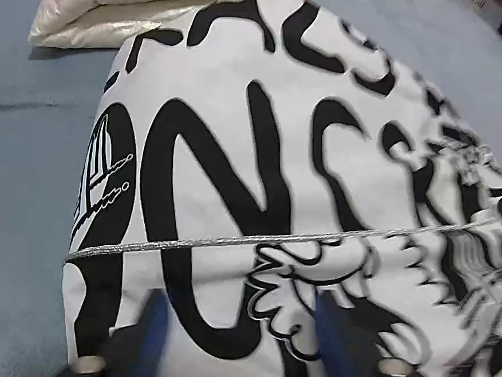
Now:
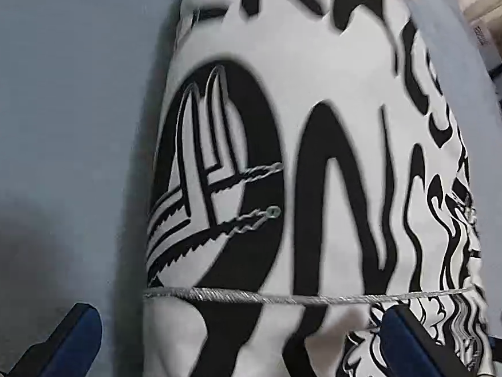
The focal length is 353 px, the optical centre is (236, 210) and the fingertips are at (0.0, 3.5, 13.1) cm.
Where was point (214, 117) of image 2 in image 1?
[99, 145]
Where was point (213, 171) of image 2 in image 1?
[93, 177]
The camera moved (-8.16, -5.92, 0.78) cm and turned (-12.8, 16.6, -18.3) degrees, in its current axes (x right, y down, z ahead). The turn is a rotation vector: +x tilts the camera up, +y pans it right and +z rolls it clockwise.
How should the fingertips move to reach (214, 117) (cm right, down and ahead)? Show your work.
In image 1: (99, 145)
Lens distortion: large, but it has little effect on this depth
Without the rotation = (99, 145) rotated by (12.8, -16.6, 18.3) degrees = (-5, -33)
Shift in x = -5 − 214 = -219 px
Pixels from centre = -5 − 236 = -241 px
Depth = (focal length × move right − pixels from centre × move ahead) / shift = (353 × (-8.16) − (-241) × 0.78) / (-219) = (-2880.48 − (-187.98)) / (-219) = -2692.5 / (-219) = 12.3 cm
Right of the camera = (x − centre x) × depth / focal length = (214 − 236) × 12.3 / 353 = -0.8 cm
Down from the camera = (y − centre y) × depth / focal length = (117 − 210) × 12.3 / 353 = -3.2 cm
Offset = (right, down, depth) − fingertips = (-0.8, -3.2, 12.3) − (0.0, 3.5, 13.1) = (-0.8, -6.7, -0.8) cm
Is that point where the fingertips would close? no
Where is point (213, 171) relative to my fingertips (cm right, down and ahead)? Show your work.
In image 1: (93, 177)
Lens distortion: small
Without the rotation = (93, 177) rotated by (12.8, -16.6, 18.3) degrees = (-23, 6)
Shift in x = -23 − 213 = -236 px
Pixels from centre = -23 − 236 = -259 px
Depth = (focal length × move right − pixels from centre × move ahead) / shift = (353 × (-8.16) − (-259) × 0.78) / (-236) = (-2880.48 − (-202.02)) / (-236) = -2678.46 / (-236) = 11.3 cm
Right of the camera = (x − centre x) × depth / focal length = (213 − 236) × 11.3 / 353 = -0.7 cm
Down from the camera = (y − centre y) × depth / focal length = (171 − 210) × 11.3 / 353 = -1.2 cm
Offset = (right, down, depth) − fingertips = (-0.7, -1.2, 11.3) − (0.0, 3.5, 13.1) = (-0.7, -4.7, -1.8) cm
Is that point where the fingertips would close? no
